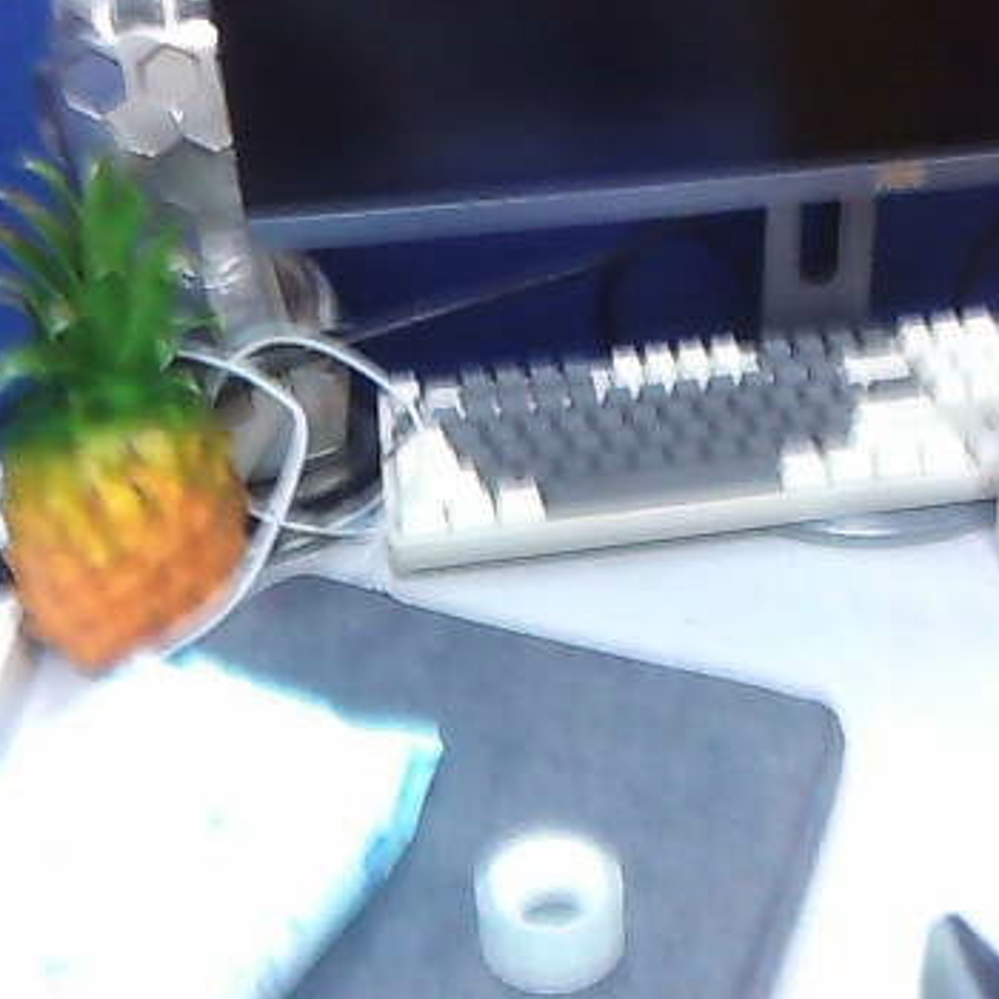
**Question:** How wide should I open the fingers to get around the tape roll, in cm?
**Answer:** 4.4 cm

